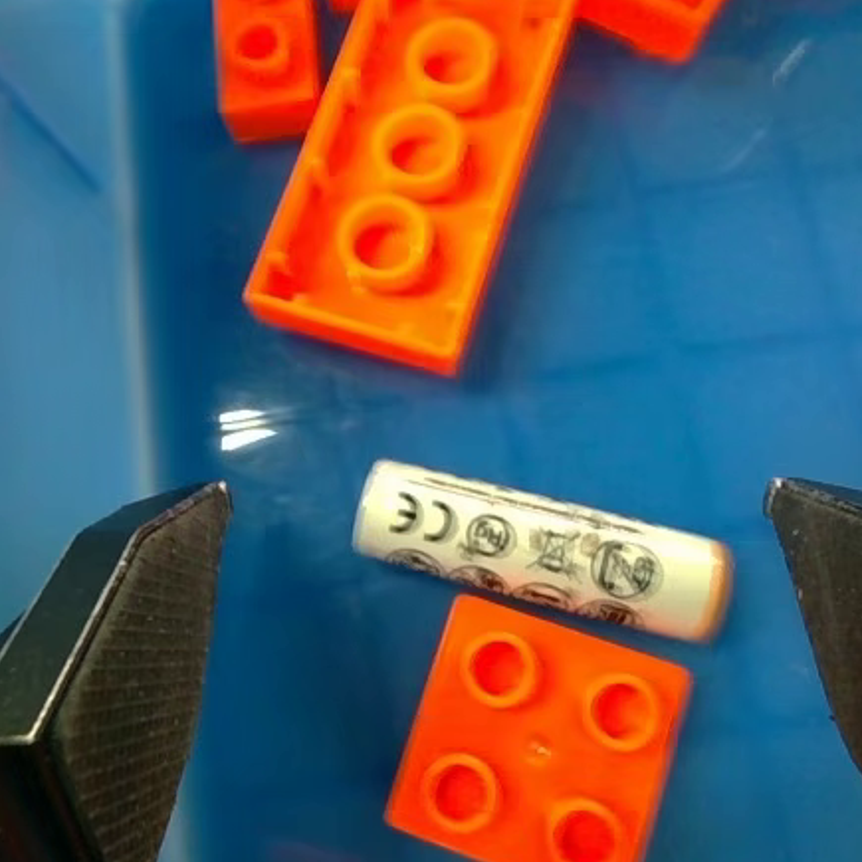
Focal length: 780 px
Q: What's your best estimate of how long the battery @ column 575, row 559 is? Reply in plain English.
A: Roughly 2.1 in at its longest.
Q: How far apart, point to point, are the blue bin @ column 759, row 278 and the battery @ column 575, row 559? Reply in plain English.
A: Best guess: 2.2 in.
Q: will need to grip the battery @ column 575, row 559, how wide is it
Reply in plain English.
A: Around 0.6 in, I'd say.
